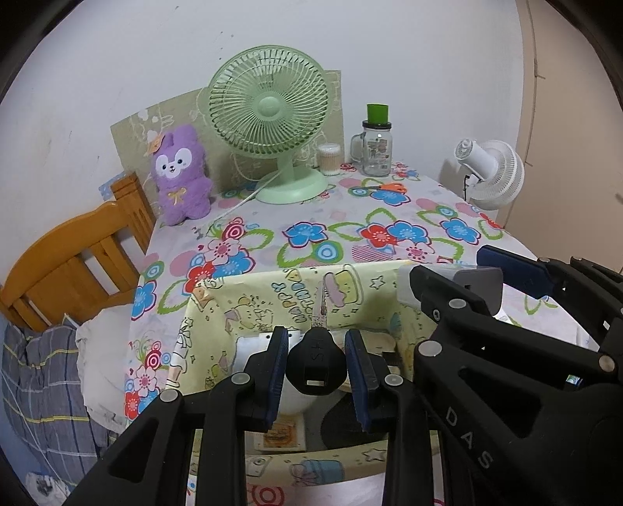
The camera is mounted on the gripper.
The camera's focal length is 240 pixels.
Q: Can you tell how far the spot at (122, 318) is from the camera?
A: approximately 370 mm
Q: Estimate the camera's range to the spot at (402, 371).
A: approximately 203 mm
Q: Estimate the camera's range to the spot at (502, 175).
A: approximately 582 mm
